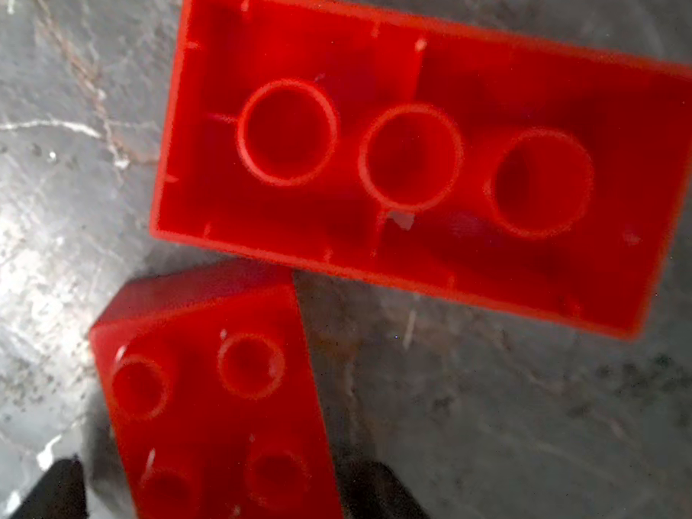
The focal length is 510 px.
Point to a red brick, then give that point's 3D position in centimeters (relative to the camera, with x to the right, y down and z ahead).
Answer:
(194,369), at (-2.2, 1.5, 7.4)

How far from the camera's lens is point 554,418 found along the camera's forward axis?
10.7 cm

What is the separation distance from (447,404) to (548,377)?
0.059 ft

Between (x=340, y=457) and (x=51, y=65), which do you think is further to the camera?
(x=340, y=457)

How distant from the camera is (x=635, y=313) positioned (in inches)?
2.98

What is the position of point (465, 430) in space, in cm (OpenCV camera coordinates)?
(2.0, 2.8, 10.5)

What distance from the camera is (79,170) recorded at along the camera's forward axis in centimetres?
8.2

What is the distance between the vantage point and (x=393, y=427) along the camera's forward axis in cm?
10.3

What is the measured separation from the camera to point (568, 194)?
7.2cm

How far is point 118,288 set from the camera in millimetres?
89

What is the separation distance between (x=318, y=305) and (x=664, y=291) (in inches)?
2.27

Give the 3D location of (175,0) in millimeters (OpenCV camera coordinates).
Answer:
(-28, -40, 77)

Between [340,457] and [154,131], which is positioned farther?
[340,457]

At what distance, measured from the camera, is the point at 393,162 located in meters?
0.072

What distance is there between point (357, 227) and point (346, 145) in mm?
12

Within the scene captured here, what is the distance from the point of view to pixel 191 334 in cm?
7.2

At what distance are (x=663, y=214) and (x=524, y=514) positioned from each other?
6.2 cm
